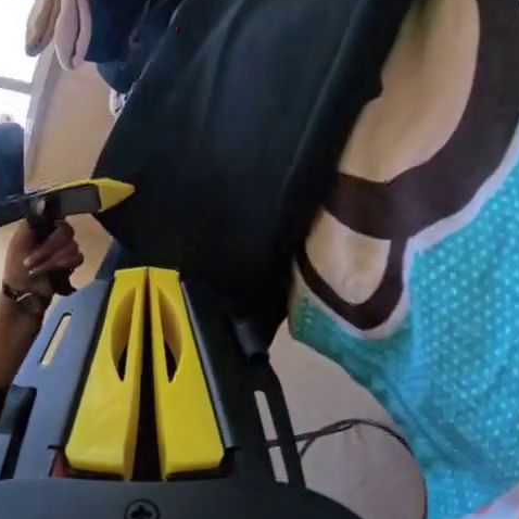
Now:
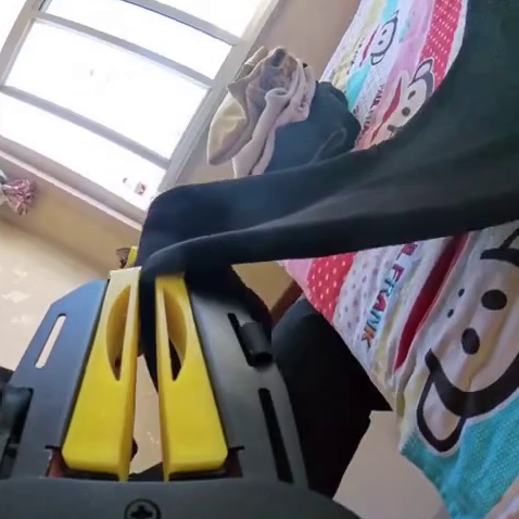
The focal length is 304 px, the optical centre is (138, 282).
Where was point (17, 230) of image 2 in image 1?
out of view
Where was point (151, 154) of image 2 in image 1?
[10, 82]
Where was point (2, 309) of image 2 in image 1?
out of view
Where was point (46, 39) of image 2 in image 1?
out of view
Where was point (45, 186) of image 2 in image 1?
out of view
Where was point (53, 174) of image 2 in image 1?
out of view
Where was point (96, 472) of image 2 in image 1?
on the gripper
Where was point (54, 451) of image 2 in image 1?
on the gripper
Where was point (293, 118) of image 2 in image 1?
out of view
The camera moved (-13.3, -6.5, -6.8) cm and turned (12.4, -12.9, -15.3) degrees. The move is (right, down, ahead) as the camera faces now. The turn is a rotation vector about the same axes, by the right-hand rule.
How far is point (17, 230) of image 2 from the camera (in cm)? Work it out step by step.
In image 1: out of view, so can't triangulate
Depth: about 143.8 cm
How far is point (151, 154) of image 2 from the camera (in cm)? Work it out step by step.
In image 1: (10, 82)
Lens distortion: too large to triangulate
Depth: about 144.7 cm
